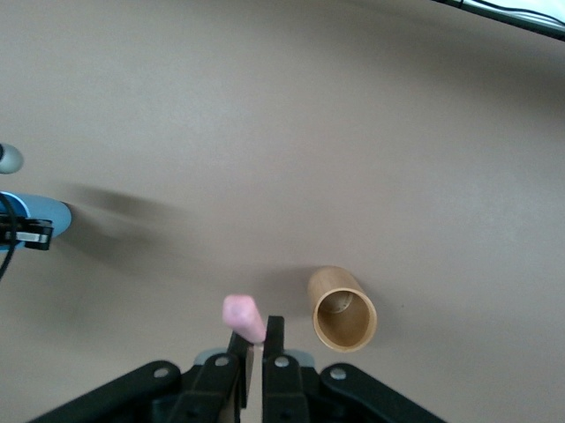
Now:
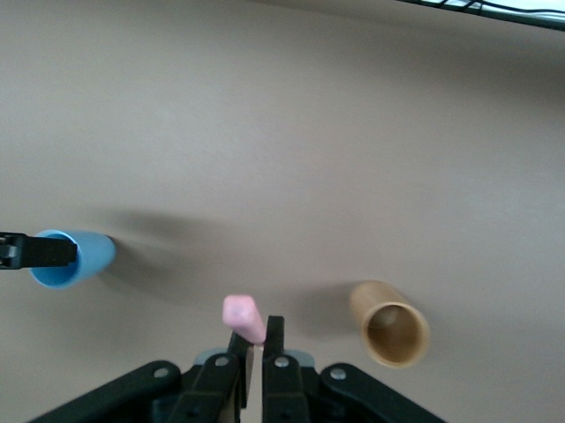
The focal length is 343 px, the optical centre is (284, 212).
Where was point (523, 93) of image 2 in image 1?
[494, 93]
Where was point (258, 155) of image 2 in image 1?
[226, 132]
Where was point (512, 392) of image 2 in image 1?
[452, 378]
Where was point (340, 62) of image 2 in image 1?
[317, 42]
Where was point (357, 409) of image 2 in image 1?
on the gripper
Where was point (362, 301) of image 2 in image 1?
[318, 286]
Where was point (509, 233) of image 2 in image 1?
[466, 229]
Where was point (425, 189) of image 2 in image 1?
[391, 180]
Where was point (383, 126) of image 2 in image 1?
[355, 113]
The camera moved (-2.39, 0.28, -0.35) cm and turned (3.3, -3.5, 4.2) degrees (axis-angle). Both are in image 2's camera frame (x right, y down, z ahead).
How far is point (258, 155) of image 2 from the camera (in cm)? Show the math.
Match in image 1: (226, 132)
Lens distortion: small
Corrected for the turn = (226, 132) rotated by (-3.3, 3.5, -4.2) degrees = (243, 157)
Disparity in x = 243 - 258 = -15 px
Pixels from centre = 243 - 284 = -41 px
Depth = (focal length * move right - pixels from centre * move ahead) / disparity = (343 * (-2.39) - (-41) * (-0.35)) / (-15) = (-819.77 - 14.35) / (-15) = -834.12 / (-15) = 55.6 cm
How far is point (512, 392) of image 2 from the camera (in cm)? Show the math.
Match in image 1: (452, 378)
Lens distortion: small
Corrected for the turn = (452, 378) rotated by (-3.3, 3.5, -4.2) degrees = (498, 395)
Disparity in x = 498 - 512 = -14 px
Pixels from centre = 498 - 284 = 214 px
Depth = (focal length * move right - pixels from centre * move ahead) / disparity = (343 * (-2.39) - 214 * (-0.35)) / (-14) = (-819.77 - (-74.9)) / (-14) = -744.87 / (-14) = 53.2 cm
